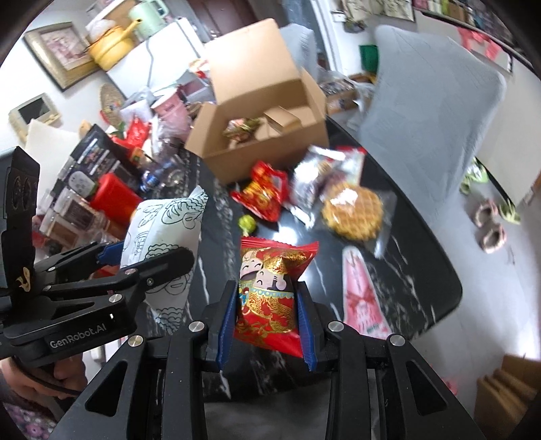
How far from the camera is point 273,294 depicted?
98 millimetres

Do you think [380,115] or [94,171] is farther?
[380,115]

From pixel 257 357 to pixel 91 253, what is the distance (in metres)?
0.237

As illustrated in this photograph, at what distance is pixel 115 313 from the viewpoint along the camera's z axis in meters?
0.068

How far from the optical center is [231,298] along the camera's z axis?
0.318ft

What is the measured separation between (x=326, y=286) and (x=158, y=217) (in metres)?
0.223

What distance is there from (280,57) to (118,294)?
588 mm

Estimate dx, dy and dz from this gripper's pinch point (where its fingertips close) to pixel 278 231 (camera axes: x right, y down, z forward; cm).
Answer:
(1.8, -3.6, 20.2)

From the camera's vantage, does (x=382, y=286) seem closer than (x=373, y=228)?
Yes

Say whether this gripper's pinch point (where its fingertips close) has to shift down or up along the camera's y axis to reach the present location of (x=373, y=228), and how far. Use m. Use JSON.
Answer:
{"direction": "up", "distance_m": 0.040}

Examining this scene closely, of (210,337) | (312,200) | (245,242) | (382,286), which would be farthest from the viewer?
(312,200)

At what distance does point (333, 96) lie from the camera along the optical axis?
1.392m

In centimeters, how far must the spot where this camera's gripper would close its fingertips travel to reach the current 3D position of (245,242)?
3.3

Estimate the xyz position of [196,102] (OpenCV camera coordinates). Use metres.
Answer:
(-0.245, -0.456, 0.604)

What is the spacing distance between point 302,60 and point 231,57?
231 millimetres

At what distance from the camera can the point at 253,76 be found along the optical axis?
1.416 feet

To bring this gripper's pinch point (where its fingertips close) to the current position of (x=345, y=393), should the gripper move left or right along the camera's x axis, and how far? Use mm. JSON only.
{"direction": "right", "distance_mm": 21}

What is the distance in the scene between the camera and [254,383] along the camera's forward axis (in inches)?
9.07

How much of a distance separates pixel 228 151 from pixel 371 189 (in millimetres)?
253

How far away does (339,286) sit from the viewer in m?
0.259

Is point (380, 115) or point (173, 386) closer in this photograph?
point (173, 386)

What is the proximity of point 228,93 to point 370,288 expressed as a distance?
1.775 ft

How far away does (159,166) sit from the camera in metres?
0.522

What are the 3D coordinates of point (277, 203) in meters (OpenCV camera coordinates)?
(0.018, -0.045, 0.338)

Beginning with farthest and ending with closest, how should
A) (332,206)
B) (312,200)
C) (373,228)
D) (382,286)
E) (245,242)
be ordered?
1. (312,200)
2. (332,206)
3. (373,228)
4. (382,286)
5. (245,242)

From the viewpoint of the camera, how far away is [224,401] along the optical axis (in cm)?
22.9

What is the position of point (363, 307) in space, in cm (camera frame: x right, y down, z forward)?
(12.0, 9.4, 22.5)
